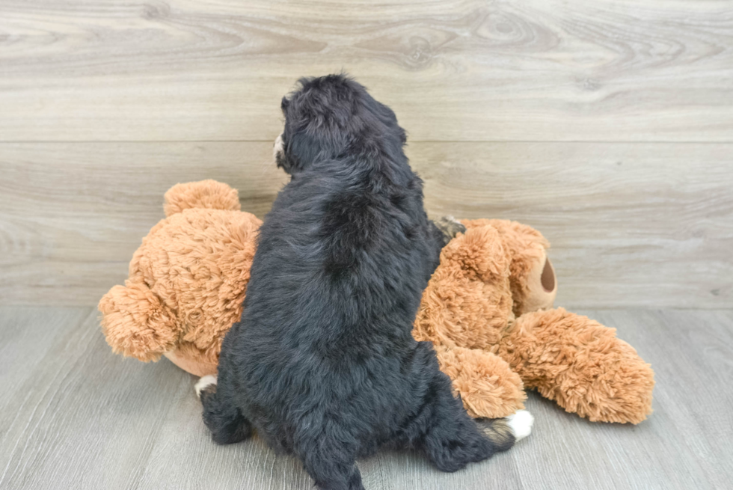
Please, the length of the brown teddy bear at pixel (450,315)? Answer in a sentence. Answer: It's 44.0 centimetres long.
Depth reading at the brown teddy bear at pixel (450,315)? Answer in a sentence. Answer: The camera is 58.5 centimetres from the brown teddy bear at pixel (450,315).
